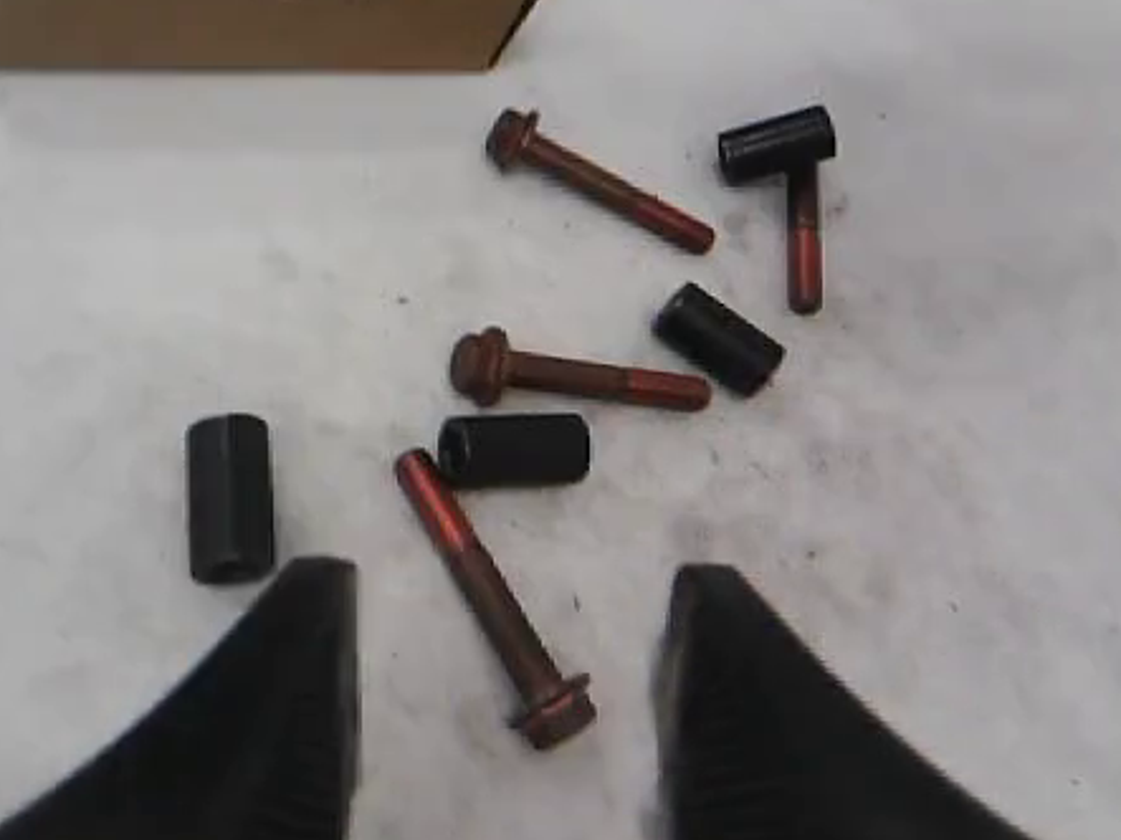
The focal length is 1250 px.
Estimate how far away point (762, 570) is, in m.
0.32
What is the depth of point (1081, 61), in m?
0.52
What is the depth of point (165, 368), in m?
0.29
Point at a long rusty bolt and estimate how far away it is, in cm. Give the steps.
Pixel: (555, 712)
Endpoints: (452, 492), (567, 737)
Span in the image = √((567 - 452)² + (737 - 492)²) = 271 px
True span ≈ 6.0 cm
Depth = focal length × true span / span in the image = 1250 × 6.0 / 271 = 27.7 cm
